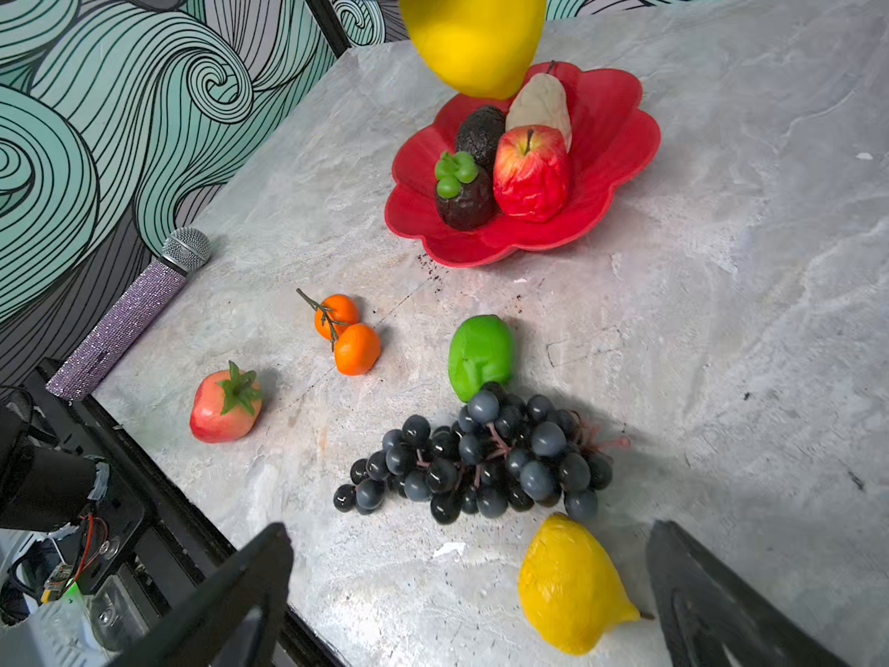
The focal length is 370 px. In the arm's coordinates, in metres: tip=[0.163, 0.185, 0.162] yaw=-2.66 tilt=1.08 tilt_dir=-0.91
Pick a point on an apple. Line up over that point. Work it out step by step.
Apple: pixel (532, 170)
Going straight down, the gripper lands at: (537, 565)
Error right in the image ≈ 0.026 m
Error up in the image ≈ 0.257 m
Image right, in the arm's axes = (cos(yaw), sin(yaw)) = (cos(-2.66), sin(-2.66)) = (-0.886, -0.463)
Image up, in the arm's axes = (-sin(yaw), cos(yaw)) = (0.463, -0.886)
Move = error right × image right + error up × image up = 0.026 × (-0.886, -0.463) + 0.257 × (0.463, -0.886) = (0.096, -0.240) m
New position = tip + move = (0.163, 0.185) + (0.096, -0.240) = (0.259, -0.055) m
Distance to move = √(0.096² + (-0.240)²) = 0.258 m
Lined up before moving (within 0.02 m)? 0.258 ≥ 0.02, so no
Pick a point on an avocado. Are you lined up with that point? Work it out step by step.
Avocado: pixel (480, 130)
Going straight down, the gripper lands at: (537, 565)
Error right in the image ≈ -0.017 m
Error up in the image ≈ 0.343 m
Image right, in the arm's axes = (cos(yaw), sin(yaw)) = (cos(-2.66), sin(-2.66)) = (-0.886, -0.463)
Image up, in the arm's axes = (-sin(yaw), cos(yaw)) = (0.463, -0.886)
Move = error right × image right + error up × image up = -0.017 × (-0.886, -0.463) + 0.343 × (0.463, -0.886) = (0.174, -0.296) m
New position = tip + move = (0.163, 0.185) + (0.174, -0.296) = (0.337, -0.111) m
Distance to move = √(0.174² + (-0.296)²) = 0.343 m
Lined up (within 0.02 m)? 0.343 ≥ 0.02, so no
